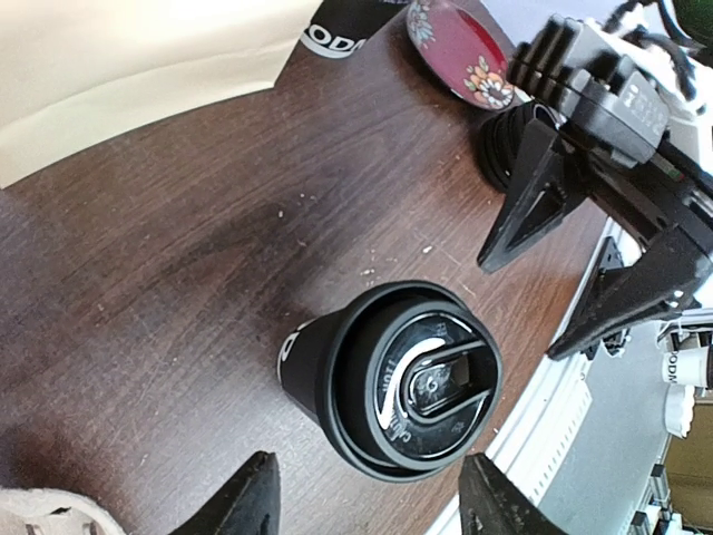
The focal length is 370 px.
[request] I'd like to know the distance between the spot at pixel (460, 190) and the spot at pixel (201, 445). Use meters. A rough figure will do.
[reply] 0.30 m
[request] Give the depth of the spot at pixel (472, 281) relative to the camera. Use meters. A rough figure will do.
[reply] 0.33 m
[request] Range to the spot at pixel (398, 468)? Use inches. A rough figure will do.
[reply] 5 in
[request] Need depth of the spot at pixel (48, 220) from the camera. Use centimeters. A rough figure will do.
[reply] 17 cm
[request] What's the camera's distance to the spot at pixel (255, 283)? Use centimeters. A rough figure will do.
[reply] 23 cm
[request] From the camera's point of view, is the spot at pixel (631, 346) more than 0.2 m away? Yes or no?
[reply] Yes
